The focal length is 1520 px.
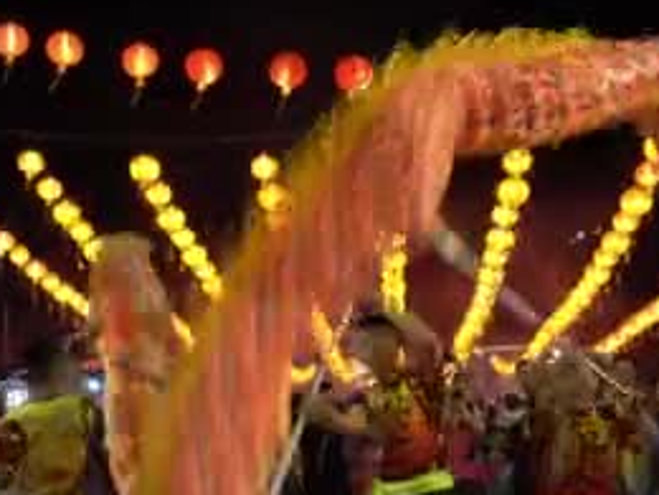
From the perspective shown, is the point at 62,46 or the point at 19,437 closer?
the point at 19,437

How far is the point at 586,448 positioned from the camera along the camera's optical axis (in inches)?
296

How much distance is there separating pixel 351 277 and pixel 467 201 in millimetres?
25532

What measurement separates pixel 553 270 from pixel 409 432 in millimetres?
26257

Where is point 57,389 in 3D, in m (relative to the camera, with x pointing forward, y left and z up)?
(6.90, 1.25, -0.65)

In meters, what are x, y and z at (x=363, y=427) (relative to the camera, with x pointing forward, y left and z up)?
(6.81, -0.15, -0.80)

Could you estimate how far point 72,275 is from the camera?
2537cm

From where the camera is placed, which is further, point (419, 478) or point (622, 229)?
point (622, 229)

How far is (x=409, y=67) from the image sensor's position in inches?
154

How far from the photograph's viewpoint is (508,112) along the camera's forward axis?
13.6 ft

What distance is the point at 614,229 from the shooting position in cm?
2111

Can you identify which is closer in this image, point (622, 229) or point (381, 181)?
point (381, 181)

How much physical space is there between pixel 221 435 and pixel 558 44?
5.48 feet

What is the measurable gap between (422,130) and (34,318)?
44221 millimetres

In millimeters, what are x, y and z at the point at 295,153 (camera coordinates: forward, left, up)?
(3839, 86, 235)

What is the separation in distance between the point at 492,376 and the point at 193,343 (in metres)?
19.9

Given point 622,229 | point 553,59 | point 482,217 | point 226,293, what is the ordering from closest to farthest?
1. point 226,293
2. point 553,59
3. point 622,229
4. point 482,217

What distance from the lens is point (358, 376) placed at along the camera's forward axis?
758cm

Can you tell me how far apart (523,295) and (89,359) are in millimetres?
26193

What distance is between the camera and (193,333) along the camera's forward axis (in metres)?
3.65

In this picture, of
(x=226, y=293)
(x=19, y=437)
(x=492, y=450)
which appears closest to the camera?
(x=226, y=293)

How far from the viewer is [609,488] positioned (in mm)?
7553

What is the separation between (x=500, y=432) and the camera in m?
13.6
